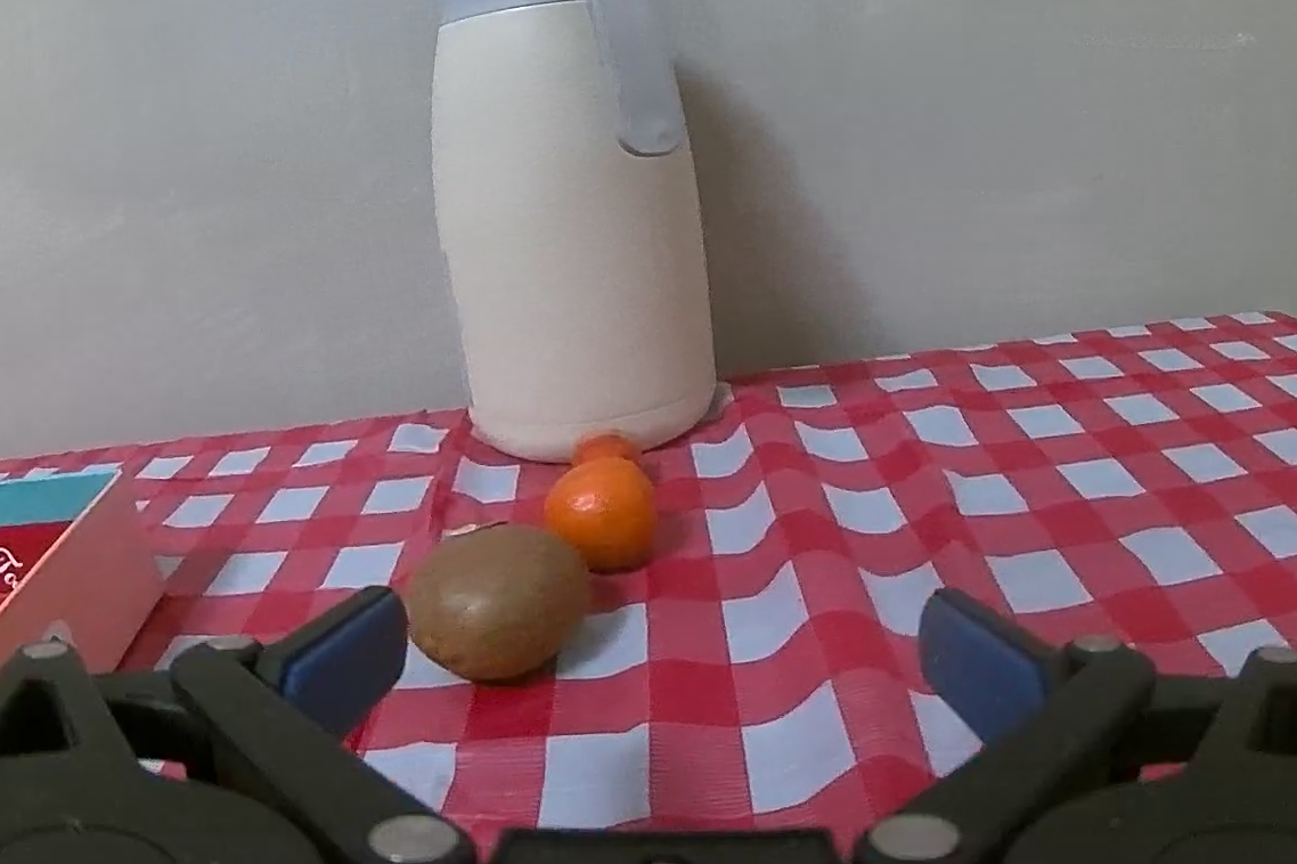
Q: Does the left side of the frame lie nearer to the box at pixel (63, 592) than the right side does?
(1) no (2) yes
A: (2) yes
Q: Turning the photo upside down by spinning it 180 degrees, on which side would the box at pixel (63, 592) appear, right or left?
(1) right (2) left
A: (1) right
